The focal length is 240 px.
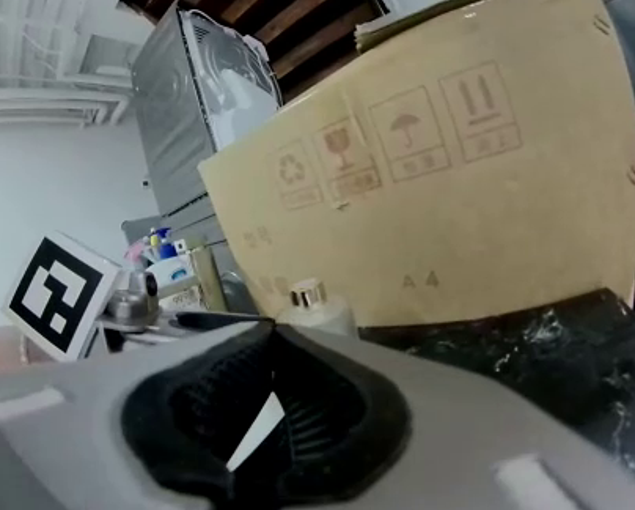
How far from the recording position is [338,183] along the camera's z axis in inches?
8.92

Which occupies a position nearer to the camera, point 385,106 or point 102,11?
point 385,106

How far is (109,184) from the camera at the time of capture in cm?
171.3

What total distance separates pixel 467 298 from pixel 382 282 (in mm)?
87

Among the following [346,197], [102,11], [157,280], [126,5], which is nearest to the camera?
[346,197]

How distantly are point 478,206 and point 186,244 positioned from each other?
37.5 cm

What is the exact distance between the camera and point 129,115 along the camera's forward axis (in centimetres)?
184.3

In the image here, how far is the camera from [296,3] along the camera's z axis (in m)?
1.040

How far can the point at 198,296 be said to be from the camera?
13.50 inches

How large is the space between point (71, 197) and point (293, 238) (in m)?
2.477

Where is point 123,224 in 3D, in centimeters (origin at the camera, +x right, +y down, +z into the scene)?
(-170.9, -20.8, 168.0)

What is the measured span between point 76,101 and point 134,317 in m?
2.626

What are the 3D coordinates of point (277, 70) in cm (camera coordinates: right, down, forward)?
(-27.2, -144.7, 150.5)

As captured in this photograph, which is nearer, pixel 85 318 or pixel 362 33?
pixel 85 318

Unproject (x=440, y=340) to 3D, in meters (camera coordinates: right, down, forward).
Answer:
(0.121, 0.085, 0.227)

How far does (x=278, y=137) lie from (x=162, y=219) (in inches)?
36.59

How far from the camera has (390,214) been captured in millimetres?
221

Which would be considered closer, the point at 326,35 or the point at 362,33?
the point at 362,33

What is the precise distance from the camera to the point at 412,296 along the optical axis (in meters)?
0.251

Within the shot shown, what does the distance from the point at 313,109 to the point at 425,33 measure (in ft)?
0.388

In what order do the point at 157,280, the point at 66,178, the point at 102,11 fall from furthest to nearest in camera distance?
the point at 66,178, the point at 102,11, the point at 157,280

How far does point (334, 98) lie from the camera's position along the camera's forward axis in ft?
0.614

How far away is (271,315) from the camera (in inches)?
14.81
